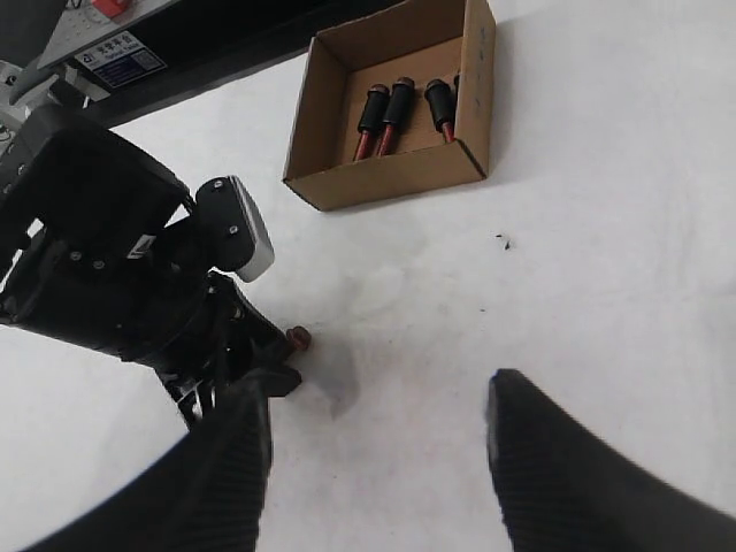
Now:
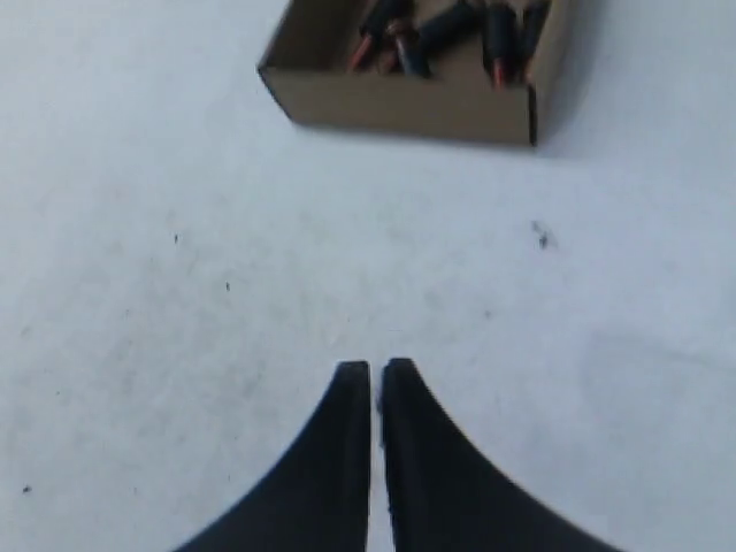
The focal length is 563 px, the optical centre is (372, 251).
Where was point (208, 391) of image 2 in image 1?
[309, 417]
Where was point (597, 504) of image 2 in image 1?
[580, 418]
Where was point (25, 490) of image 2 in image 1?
hidden
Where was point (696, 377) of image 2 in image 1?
[630, 312]
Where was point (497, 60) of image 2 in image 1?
[444, 124]
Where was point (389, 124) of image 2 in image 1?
[382, 194]
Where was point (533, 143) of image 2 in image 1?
[484, 176]
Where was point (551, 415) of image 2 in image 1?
[538, 367]
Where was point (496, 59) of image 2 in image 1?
[443, 124]
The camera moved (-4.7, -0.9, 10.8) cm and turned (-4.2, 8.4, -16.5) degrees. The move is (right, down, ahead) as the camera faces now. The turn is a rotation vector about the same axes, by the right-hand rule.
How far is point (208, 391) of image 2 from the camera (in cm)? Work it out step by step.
In image 1: (309, 417)
Lens distortion: small
Without the rotation = (309, 417) rotated by (4.2, -8.4, 16.5) degrees = (186, 341)
Shift in y = 341 - 391 = -50 px
Pixels from centre = 341 - 251 = 90 px
Depth = (focal length * move down - pixels from centre * move ahead) / shift = (563 * (-0.9) - 90 * 10.8) / (-50) = (-506.7 - 972) / (-50) = -1478.7 / (-50) = 29.6 cm
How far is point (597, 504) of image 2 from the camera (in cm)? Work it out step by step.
In image 1: (580, 418)
Lens distortion: small
Without the rotation = (580, 418) rotated by (4.2, -8.4, 16.5) degrees = (442, 407)
Shift in x = 442 - 597 = -155 px
Pixels from centre = 442 - 372 = 70 px
Depth = (focal length * move right - pixels from centre * move ahead) / shift = (563 * (-4.7) - 70 * 10.8) / (-155) = (-2646.1 - 756) / (-155) = -3402.1 / (-155) = 21.9 cm
